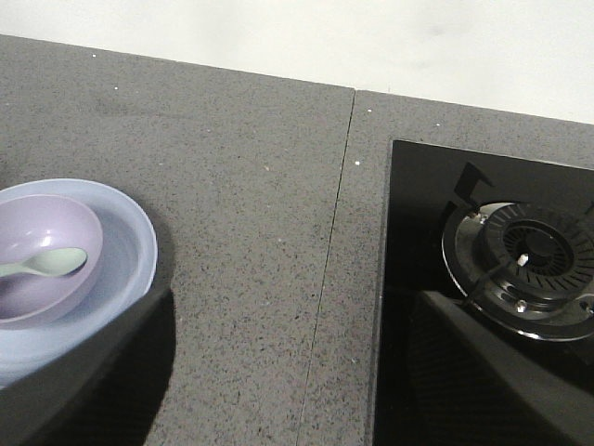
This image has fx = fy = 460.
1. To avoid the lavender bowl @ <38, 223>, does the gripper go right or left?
right
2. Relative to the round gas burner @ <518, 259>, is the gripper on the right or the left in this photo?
left
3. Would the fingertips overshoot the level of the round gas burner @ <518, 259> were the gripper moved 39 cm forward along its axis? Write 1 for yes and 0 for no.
1
